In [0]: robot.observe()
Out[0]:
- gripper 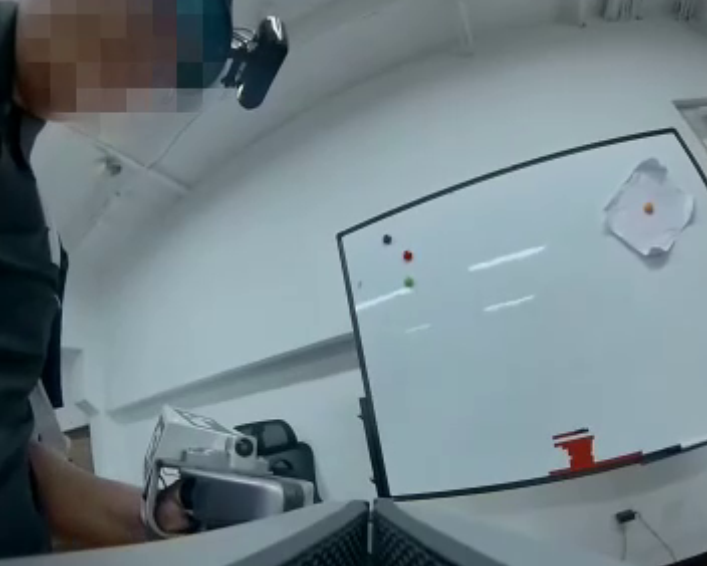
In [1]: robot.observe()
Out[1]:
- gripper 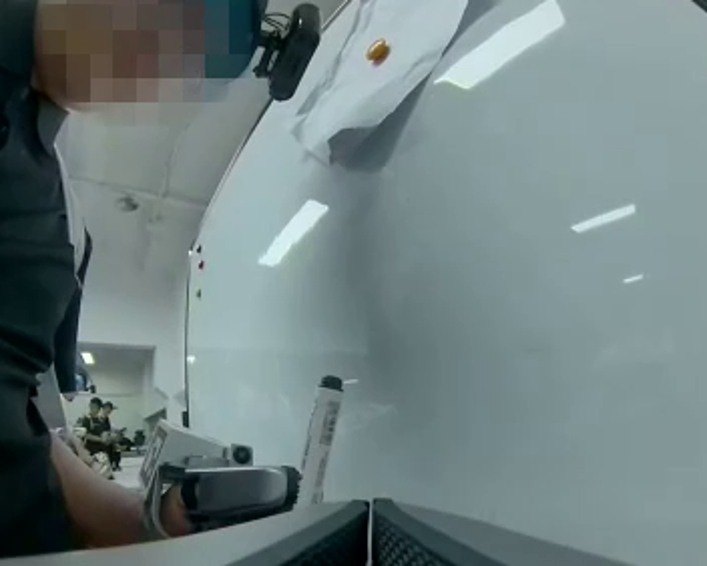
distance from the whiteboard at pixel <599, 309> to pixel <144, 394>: 4.87 metres
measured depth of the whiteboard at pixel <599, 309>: 0.12 metres
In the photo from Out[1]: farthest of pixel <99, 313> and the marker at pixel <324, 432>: pixel <99, 313>
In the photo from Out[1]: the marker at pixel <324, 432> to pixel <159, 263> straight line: 4.13 metres
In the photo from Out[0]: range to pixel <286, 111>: 2.05 metres
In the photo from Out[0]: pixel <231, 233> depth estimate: 2.04 metres
